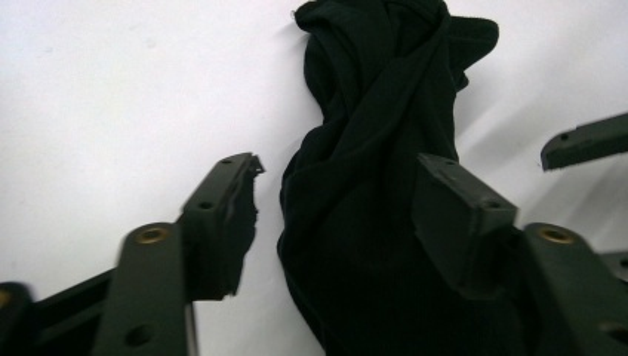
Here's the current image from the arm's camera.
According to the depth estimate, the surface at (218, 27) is 230 millimeters from the camera.
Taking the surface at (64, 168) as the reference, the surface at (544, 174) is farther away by 30 millimeters.
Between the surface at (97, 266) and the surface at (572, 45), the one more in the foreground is the surface at (97, 266).
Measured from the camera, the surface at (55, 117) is 193 millimeters away.
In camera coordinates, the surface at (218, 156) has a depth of 193 millimeters.
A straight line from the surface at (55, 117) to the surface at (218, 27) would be 119 millimeters long.
